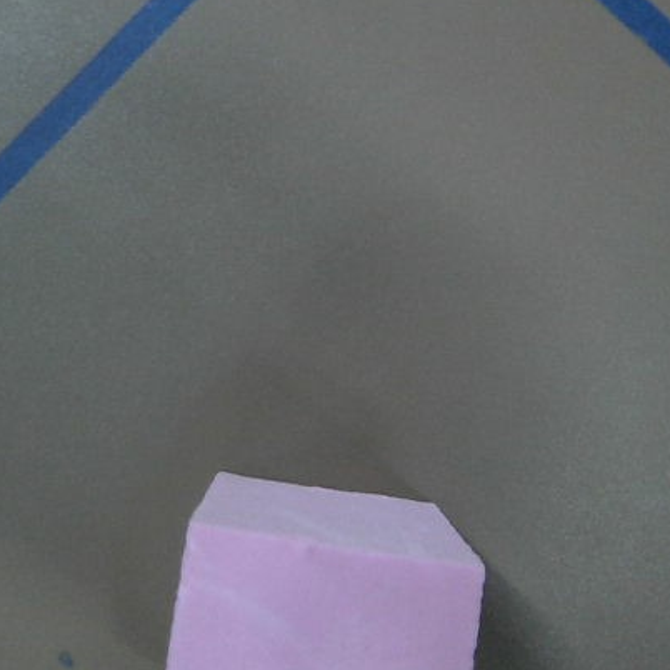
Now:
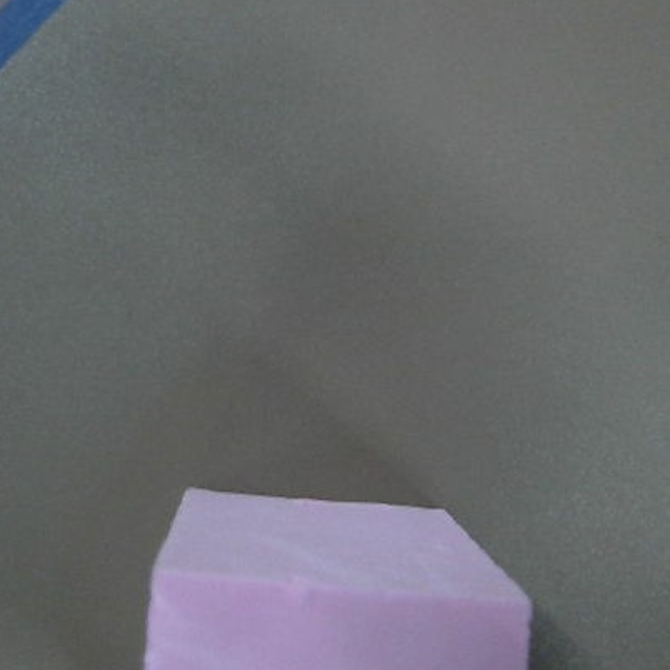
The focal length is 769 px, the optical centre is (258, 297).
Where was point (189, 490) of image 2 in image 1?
[220, 473]
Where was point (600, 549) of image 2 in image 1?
[573, 536]
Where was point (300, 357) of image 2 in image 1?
[317, 368]
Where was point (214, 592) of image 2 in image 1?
[242, 545]
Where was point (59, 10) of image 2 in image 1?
[120, 79]
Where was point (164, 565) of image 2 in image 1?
[203, 525]
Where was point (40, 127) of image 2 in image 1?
[104, 175]
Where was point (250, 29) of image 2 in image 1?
[278, 94]
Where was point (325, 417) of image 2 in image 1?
[338, 419]
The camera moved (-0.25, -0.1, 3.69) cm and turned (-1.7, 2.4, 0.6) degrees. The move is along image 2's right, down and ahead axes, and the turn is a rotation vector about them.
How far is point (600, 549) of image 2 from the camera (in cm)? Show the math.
Match in image 1: (573, 536)
Lens distortion: small
With the camera's turn undone = (573, 536) rotated by (1.7, -2.4, -0.6) degrees = (536, 505)
Disparity in x = 536 − 600 = -64 px
Pixels from centre = 536 − 258 = 278 px
Depth = (focal length × move right − pixels from centre × move ahead) ÷ disparity = (769 × (-0.25) − 278 × 3.69) ÷ (-64) = (-192.25 − 1025.82) ÷ (-64) = -1218.07 ÷ (-64) = 19.0 cm
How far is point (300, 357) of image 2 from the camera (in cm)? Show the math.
Match in image 1: (317, 368)
Lens distortion: small
With the camera's turn undone = (317, 368) rotated by (1.7, -2.4, -0.6) degrees = (285, 344)
Disparity in x = 285 − 300 = -15 px
Pixels from centre = 285 − 258 = 27 px
Depth = (focal length × move right − pixels from centre × move ahead) ÷ disparity = (769 × (-0.25) − 27 × 3.69) ÷ (-15) = (-192.25 − 99.63) ÷ (-15) = -291.88 ÷ (-15) = 19.5 cm
